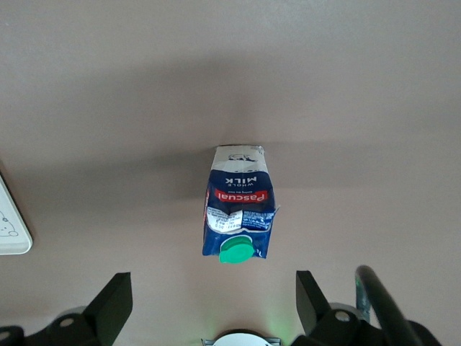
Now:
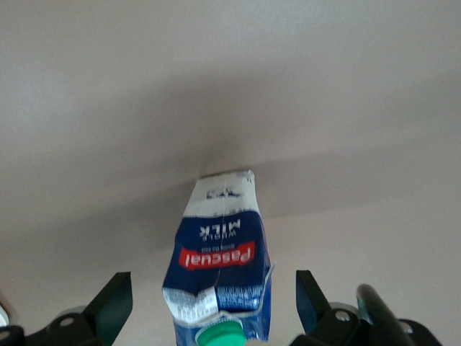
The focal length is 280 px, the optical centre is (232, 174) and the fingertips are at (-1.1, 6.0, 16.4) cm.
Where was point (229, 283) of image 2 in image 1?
[251, 210]
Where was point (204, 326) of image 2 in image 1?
[231, 235]
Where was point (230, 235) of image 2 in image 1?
[249, 185]
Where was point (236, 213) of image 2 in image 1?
[253, 171]
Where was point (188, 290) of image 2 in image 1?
[223, 211]
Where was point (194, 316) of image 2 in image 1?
[225, 228]
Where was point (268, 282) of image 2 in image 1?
[273, 218]
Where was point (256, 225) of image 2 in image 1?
[268, 181]
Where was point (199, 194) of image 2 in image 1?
[222, 156]
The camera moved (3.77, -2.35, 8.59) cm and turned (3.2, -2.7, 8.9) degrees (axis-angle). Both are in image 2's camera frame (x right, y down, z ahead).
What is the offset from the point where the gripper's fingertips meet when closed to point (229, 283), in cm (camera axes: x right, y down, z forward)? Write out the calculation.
In image 1: (251, 210)
Lens distortion: small
With the camera's turn undone = (251, 210) rotated by (-3.2, 2.7, -8.9) degrees = (271, 222)
Disparity in y = 222 − 283 = -61 px
Pixels from centre = 222 − 174 = 48 px
Depth = (focal length × move down − pixels from centre × move ahead) / disparity = (280 × (-2.35) − 48 × 8.59) / (-61) = (-658 − 412.32) / (-61) = -1070.32 / (-61) = 17.5 cm
Right of the camera = (x − centre x) × depth / focal length = (229 − 232) × 17.5 / 280 = -0.2 cm
Down from the camera = (y − centre y) × depth / focal length = (283 − 174) × 17.5 / 280 = 6.8 cm
From the fingertips = (right, down, depth) − fingertips = (-0.2, 6.8, 17.5) − (-1.1, 6.0, 16.4) = (0.9, 0.8, 1.1) cm
Between the fingers? maybe
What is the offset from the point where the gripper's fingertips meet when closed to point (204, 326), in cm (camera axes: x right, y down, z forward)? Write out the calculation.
In image 1: (231, 235)
Lens distortion: small
With the camera's turn undone = (231, 235) rotated by (-3.2, 2.7, -8.9) degrees = (255, 250)
Disparity in y = 250 − 326 = -76 px
Pixels from centre = 250 − 174 = 76 px
Depth = (focal length × move down − pixels from centre × move ahead) / disparity = (280 × (-2.35) − 76 × 8.59) / (-76) = (-658 − 652.84) / (-76) = -1310.84 / (-76) = 17.2 cm
Right of the camera = (x − centre x) × depth / focal length = (204 − 232) × 17.2 / 280 = -1.7 cm
Down from the camera = (y − centre y) × depth / focal length = (326 − 174) × 17.2 / 280 = 9.3 cm
From the fingertips = (right, down, depth) − fingertips = (-1.7, 9.3, 17.2) − (-1.1, 6.0, 16.4) = (-0.6, 3.3, 0.8) cm
Between the fingers? no
